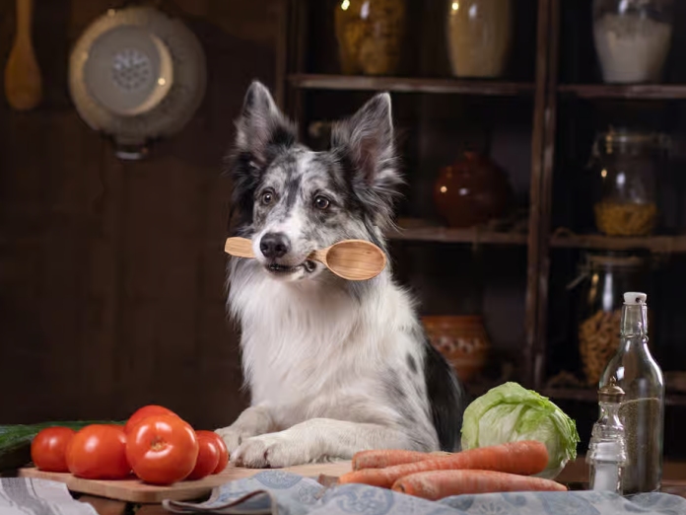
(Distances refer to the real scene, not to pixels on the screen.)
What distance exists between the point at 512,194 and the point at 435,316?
51 centimetres

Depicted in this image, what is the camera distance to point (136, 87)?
159 inches

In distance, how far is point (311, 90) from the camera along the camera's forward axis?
4.01 metres

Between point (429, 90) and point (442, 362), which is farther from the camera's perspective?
point (429, 90)

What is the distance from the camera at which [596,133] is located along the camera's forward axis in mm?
3878

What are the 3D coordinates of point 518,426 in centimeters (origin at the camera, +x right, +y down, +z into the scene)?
(31, 30, 205)

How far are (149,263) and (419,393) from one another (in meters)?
2.03

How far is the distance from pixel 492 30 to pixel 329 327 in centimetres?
153

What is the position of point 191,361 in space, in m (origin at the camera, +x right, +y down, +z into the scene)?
(-0.56, 0.39, 4.32)

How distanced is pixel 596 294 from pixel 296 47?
124cm

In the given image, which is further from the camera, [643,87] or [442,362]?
[643,87]

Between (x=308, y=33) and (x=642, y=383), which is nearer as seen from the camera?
(x=642, y=383)

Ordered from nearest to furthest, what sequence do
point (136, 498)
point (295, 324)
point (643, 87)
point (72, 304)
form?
1. point (136, 498)
2. point (295, 324)
3. point (643, 87)
4. point (72, 304)

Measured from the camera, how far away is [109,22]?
4045mm

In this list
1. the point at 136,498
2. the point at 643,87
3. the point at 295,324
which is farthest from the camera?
the point at 643,87

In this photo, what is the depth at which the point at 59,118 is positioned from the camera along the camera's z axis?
4.26 metres

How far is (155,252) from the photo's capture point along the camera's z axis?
169 inches

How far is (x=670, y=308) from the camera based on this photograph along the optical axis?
4.01 metres

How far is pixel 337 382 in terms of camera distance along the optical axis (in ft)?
8.13

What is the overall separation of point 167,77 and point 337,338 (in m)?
1.83

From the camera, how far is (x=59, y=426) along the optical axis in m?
2.05

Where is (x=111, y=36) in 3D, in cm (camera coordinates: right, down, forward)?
(-80, -77, 404)

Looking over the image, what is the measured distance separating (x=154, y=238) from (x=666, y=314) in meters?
1.85
